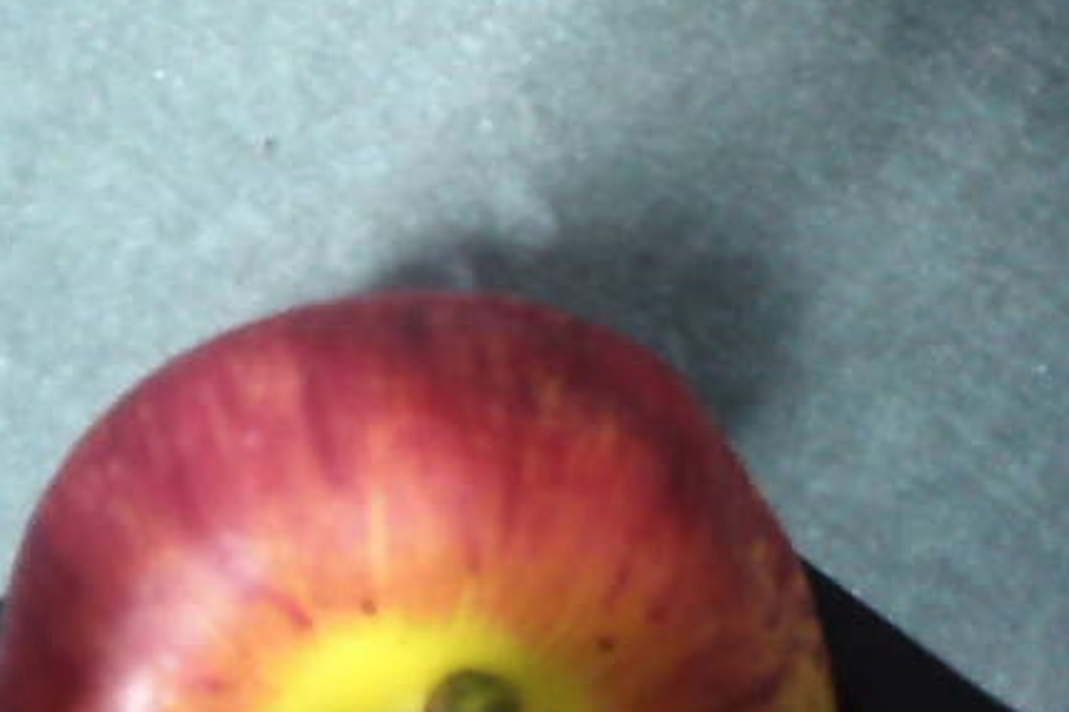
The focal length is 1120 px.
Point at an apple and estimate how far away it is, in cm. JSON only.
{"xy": [410, 603], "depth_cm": 7.1}
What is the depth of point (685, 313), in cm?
13.6
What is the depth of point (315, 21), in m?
0.138
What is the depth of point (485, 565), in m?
0.072
